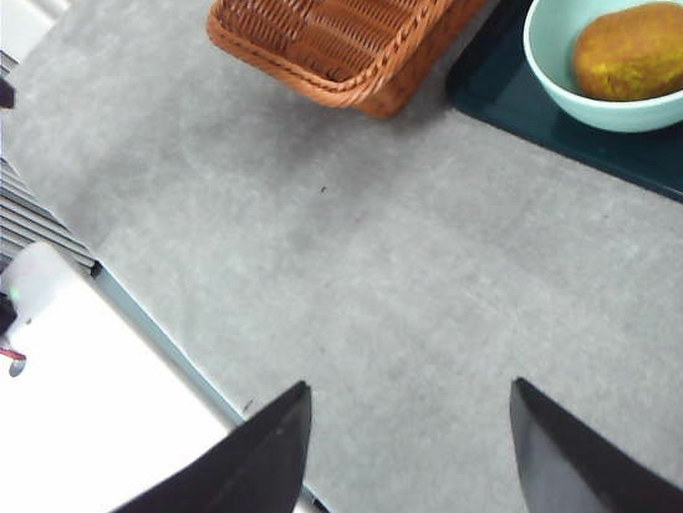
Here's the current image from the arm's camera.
The green bowl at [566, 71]: offset from the fingertips, in the hand frame, in meters? A rough figure will do. -> 0.10 meters to the right, 0.06 meters up, 0.25 meters forward
Looking down the gripper's axis, how far ahead of the tips is the brown fruit, in meters? A rough figure will do. -> around 0.21 meters
Which way must you shift to be aligned with the brown fruit: left or right? -> right
In the gripper frame, how far must I translate up or down so I'm aligned with the brown fruit, in meters? A rough figure will do. -> 0.07 meters up
